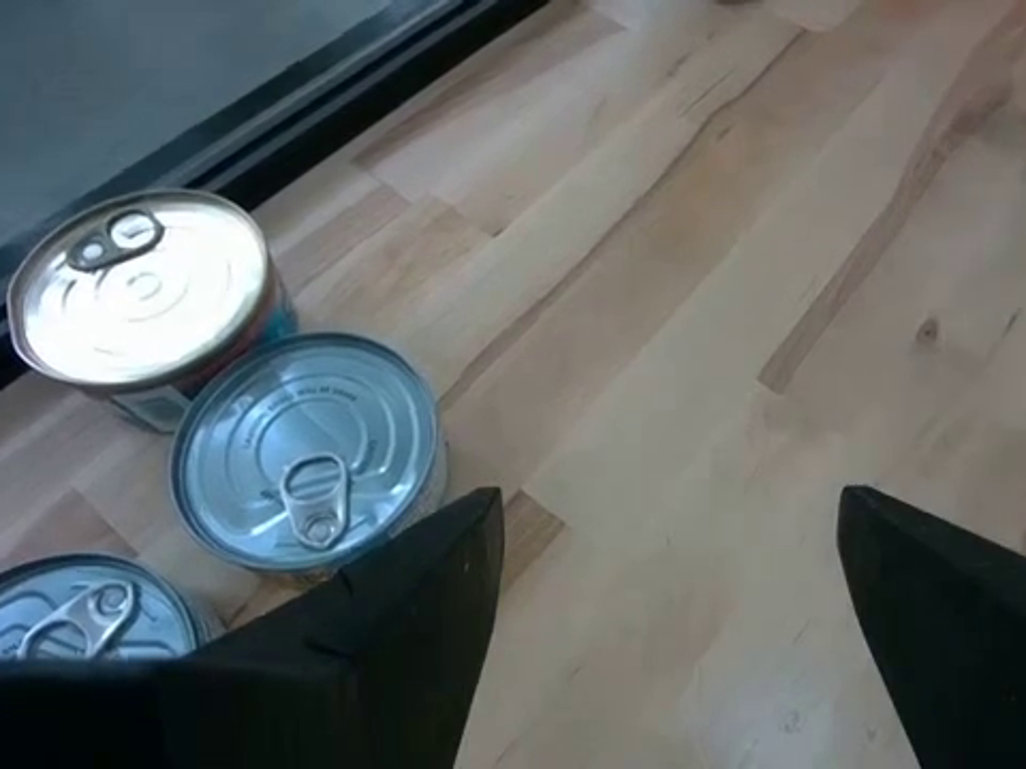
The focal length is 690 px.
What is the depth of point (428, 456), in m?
0.227
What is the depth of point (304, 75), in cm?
34.2
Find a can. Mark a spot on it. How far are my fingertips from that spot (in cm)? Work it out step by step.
Where the fingertips would meet: at (677, 512), depth ≈ 11.0 cm
Can: at (148, 295), depth ≈ 24.0 cm
Forward = object depth - fingertip depth = 24.0 - 11.0 = 13.0 cm
Right of the fingertips ≈ -17.3 cm
Down from the fingertips ≈ -5.3 cm
Straight-line distance = √(forward² + right² + down²) = √(13.0² + (-17.3)² + (-5.3)²) = 22.3 cm
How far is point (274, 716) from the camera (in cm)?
4.7
